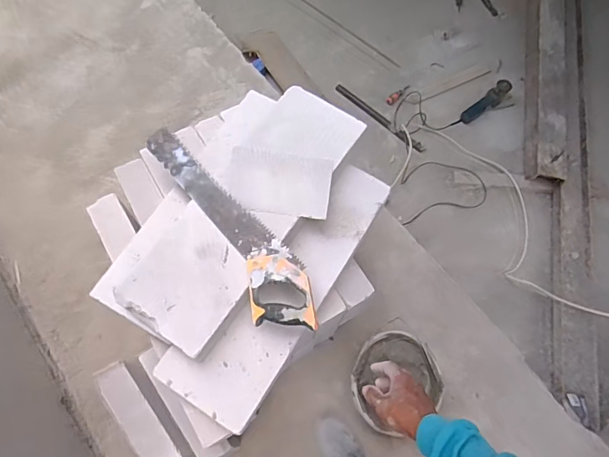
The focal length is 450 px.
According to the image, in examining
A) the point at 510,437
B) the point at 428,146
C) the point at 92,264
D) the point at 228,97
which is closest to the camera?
the point at 510,437

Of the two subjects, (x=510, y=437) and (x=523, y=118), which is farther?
(x=523, y=118)

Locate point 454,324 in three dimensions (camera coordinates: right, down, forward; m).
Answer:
(0.441, 0.281, 1.309)

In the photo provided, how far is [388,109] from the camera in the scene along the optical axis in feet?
6.10

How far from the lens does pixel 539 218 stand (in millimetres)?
1686

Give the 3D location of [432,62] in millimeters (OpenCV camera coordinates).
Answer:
(554, -722, 1935)

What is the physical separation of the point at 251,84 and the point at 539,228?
3.890ft

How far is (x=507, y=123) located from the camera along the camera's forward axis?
183.7cm

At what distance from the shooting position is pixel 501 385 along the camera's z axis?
1220 mm

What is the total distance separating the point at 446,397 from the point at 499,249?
0.68m

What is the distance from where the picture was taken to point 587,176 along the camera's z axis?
1.70 meters

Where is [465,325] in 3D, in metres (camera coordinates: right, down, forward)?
(0.472, 0.282, 1.301)

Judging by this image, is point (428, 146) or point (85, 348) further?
point (428, 146)

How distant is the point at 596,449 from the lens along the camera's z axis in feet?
3.79

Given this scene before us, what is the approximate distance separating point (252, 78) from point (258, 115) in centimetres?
65.1

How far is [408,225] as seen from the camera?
5.713ft

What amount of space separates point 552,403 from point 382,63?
143.2cm

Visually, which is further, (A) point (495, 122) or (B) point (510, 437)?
(A) point (495, 122)

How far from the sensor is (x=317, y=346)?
124.7cm

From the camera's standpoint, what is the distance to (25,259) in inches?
52.00

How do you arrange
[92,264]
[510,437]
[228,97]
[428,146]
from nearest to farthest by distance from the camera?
[510,437] → [92,264] → [228,97] → [428,146]

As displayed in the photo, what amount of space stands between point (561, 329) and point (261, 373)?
1.18 meters

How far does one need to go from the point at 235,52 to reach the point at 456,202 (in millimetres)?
1003
